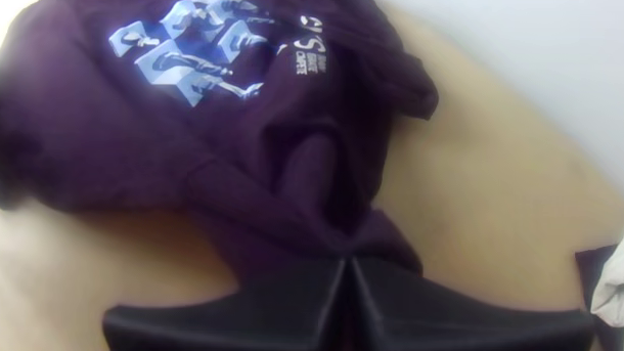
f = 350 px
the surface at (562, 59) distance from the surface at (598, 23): 8.6 cm
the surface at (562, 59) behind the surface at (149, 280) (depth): 16.3 cm
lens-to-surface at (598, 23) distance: 32.1 cm
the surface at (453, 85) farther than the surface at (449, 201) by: 8.6 cm
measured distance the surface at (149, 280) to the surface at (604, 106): 58.8 cm
